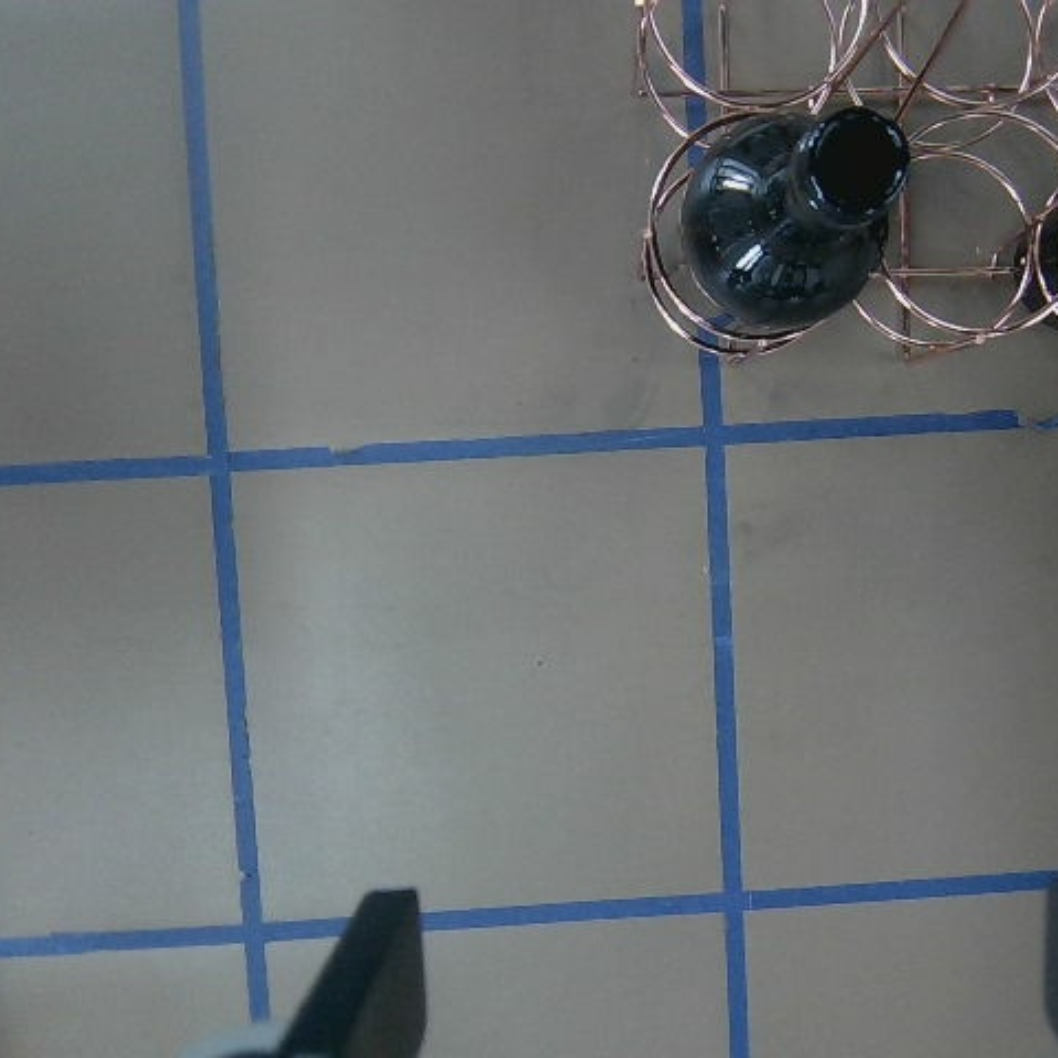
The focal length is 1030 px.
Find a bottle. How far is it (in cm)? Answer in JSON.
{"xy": [790, 197], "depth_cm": 28.0}
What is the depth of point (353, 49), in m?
0.494
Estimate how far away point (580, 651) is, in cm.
51.8
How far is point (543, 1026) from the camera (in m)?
0.530
